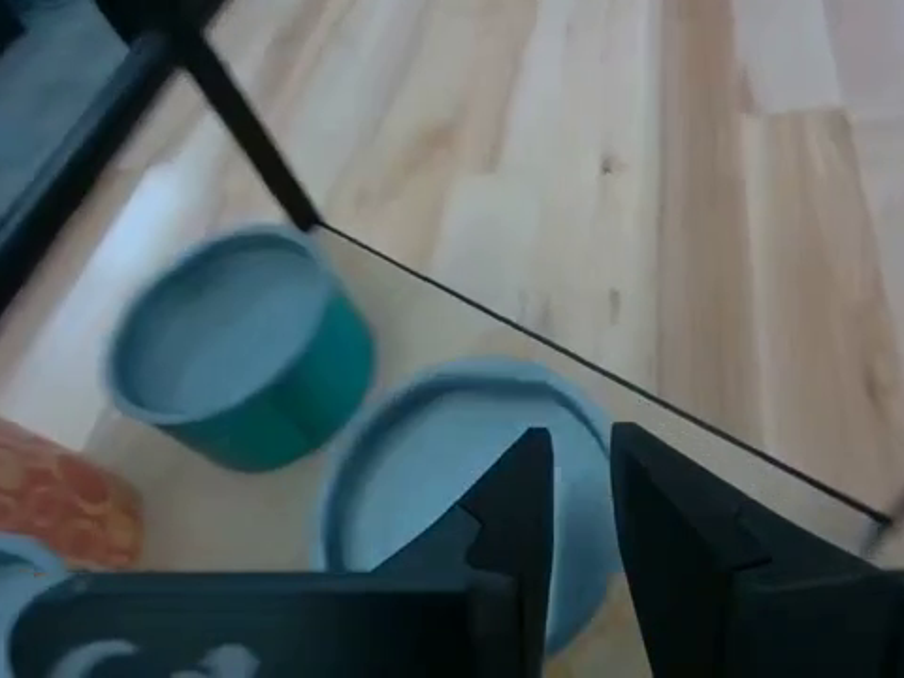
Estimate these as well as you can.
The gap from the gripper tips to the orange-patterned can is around 0.128 m.
